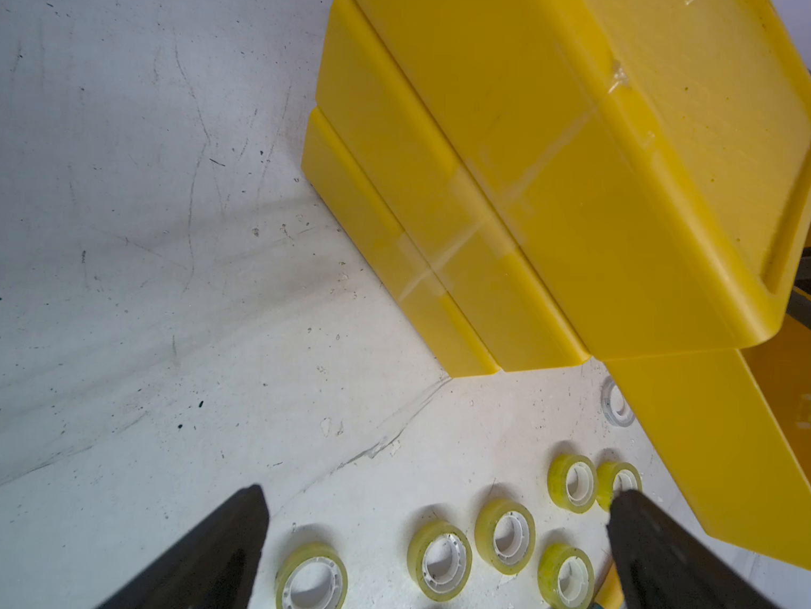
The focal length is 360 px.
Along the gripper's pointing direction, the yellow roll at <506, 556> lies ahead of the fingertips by 0.110 m.
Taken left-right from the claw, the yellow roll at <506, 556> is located 0.051 m to the right.
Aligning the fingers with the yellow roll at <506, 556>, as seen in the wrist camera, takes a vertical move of 0.210 m down.
